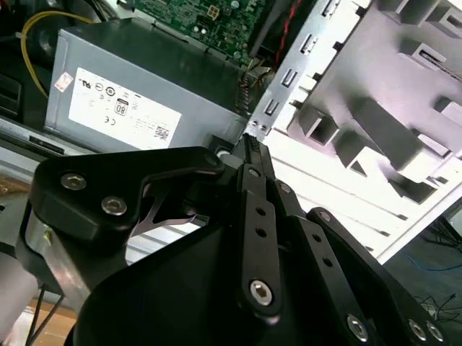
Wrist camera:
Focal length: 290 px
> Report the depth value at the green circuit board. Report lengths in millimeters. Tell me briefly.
Roughly 307 millimeters.
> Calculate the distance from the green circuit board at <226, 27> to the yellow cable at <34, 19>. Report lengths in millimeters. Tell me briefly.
About 184 millimeters apart.
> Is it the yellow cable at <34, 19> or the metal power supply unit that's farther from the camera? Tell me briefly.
The farther one is the yellow cable.
